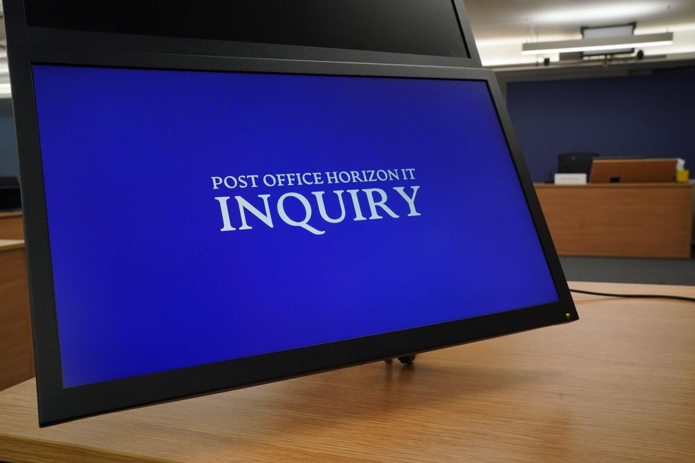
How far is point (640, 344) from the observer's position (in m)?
0.56

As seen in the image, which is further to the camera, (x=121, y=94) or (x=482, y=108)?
(x=482, y=108)

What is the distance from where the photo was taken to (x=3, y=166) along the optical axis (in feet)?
34.6

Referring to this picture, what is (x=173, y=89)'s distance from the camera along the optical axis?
16.0 inches

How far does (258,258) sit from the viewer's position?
1.31ft

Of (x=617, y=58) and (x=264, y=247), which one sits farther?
(x=617, y=58)

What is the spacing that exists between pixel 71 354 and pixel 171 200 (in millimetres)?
116

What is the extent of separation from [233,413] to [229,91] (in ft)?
0.81

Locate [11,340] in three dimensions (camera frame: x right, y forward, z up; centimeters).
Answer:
(-145, 238, -47)

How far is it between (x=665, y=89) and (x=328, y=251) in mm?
10257

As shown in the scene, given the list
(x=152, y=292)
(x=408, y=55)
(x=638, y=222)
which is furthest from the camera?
(x=638, y=222)

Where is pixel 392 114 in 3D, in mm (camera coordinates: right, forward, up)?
(40, 491, 105)

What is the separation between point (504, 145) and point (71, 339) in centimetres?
41

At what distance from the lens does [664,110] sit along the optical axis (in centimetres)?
900

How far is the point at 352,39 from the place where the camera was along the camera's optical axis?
0.53 meters

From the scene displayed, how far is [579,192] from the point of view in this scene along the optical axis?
5.72 metres

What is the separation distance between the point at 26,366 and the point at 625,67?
8931mm

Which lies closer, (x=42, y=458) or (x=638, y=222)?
(x=42, y=458)

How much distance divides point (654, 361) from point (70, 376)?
49 centimetres

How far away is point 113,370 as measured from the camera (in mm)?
340

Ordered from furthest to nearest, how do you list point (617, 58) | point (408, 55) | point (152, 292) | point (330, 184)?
point (617, 58) > point (408, 55) > point (330, 184) > point (152, 292)

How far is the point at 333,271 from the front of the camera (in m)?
0.42

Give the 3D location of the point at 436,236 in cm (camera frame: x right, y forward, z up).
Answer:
(8, 47, 0)
